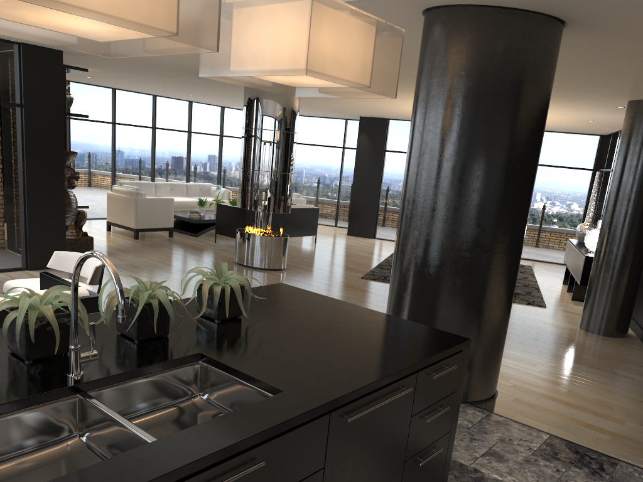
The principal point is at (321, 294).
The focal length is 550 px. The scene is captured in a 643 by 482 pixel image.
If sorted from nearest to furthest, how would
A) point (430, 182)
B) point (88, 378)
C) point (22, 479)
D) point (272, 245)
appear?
point (22, 479)
point (88, 378)
point (430, 182)
point (272, 245)

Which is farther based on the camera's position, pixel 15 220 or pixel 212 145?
pixel 212 145

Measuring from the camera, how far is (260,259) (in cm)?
849

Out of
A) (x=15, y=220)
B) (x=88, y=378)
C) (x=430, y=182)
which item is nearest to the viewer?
(x=88, y=378)

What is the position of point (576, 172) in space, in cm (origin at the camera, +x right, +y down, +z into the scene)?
(531, -254, 1155)

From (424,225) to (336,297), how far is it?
379cm

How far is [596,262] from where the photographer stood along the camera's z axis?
6.75m

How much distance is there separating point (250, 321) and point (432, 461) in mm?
1012

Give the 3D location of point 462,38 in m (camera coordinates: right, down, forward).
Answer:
(0.84, -1.53, 3.31)

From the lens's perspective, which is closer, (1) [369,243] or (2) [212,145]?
(1) [369,243]

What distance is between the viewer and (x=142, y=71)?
8205 mm

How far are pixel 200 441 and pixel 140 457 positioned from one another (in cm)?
15

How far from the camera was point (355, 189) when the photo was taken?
13.0m

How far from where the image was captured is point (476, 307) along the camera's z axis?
3.70 m

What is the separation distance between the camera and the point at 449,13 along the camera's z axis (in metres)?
3.32

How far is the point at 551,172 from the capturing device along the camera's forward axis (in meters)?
11.7

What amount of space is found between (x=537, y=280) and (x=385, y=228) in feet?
13.5

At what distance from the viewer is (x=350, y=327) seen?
8.12ft

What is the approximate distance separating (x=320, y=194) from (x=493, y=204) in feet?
37.1

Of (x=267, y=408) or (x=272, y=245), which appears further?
(x=272, y=245)

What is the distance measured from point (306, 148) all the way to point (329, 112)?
2.28 metres

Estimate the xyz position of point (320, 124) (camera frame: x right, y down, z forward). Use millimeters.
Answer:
(-24, -4352, 14224)

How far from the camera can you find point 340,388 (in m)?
1.81
